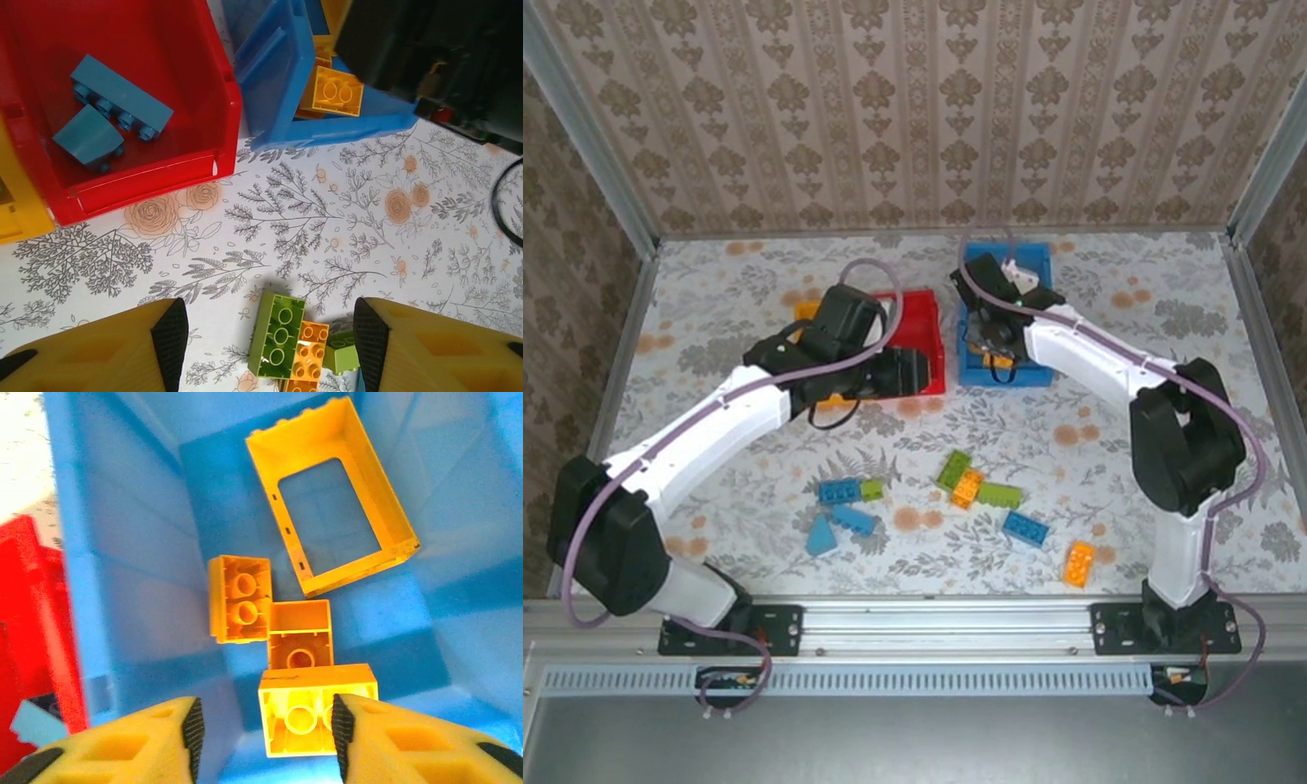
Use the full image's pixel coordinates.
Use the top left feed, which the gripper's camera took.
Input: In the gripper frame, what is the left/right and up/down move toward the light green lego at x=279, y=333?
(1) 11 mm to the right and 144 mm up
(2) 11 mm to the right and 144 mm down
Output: 2
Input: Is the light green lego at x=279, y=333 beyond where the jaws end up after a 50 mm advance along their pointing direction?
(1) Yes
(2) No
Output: 1
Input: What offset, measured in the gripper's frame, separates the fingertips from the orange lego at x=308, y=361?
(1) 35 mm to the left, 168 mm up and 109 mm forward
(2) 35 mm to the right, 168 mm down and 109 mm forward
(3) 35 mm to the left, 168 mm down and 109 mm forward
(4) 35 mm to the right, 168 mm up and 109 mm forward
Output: 2
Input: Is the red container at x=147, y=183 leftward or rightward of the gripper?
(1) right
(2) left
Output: 2
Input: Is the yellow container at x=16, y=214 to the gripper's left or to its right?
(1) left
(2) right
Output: 1
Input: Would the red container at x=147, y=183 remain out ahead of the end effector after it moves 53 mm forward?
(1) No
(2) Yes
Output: 2
